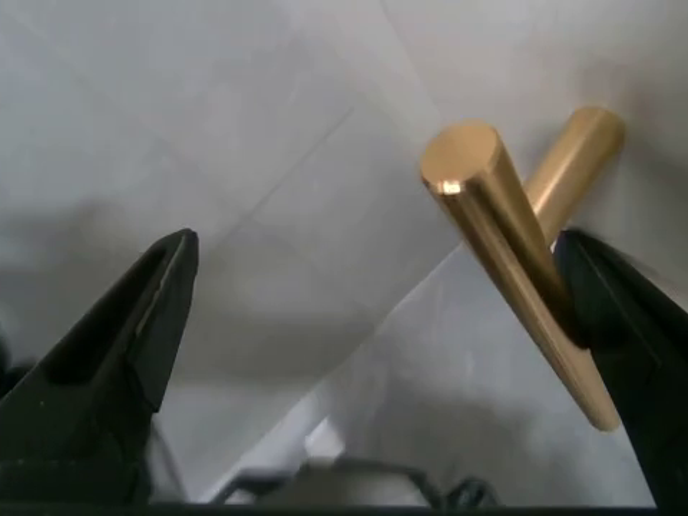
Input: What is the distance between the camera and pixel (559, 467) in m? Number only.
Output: 0.625
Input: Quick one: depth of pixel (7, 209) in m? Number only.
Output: 0.484
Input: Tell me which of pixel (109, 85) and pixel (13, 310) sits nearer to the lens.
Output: pixel (109, 85)
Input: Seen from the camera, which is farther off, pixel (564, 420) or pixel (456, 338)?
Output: pixel (456, 338)
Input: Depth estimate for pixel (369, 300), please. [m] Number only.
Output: 0.835
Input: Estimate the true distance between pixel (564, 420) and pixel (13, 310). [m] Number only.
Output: 0.725
